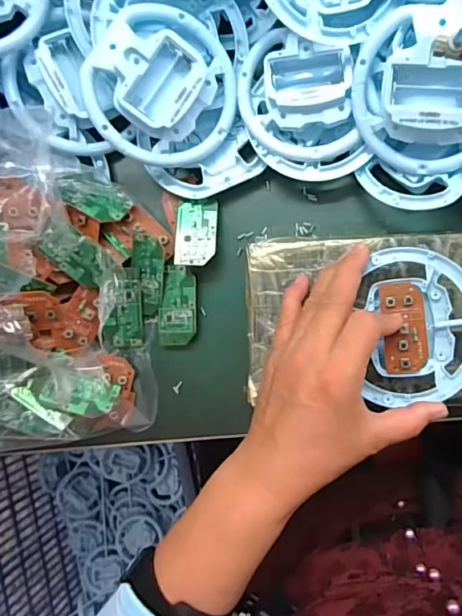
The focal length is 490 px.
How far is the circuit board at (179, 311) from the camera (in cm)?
37.9
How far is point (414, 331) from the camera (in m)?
0.330
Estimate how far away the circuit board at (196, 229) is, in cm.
37.2
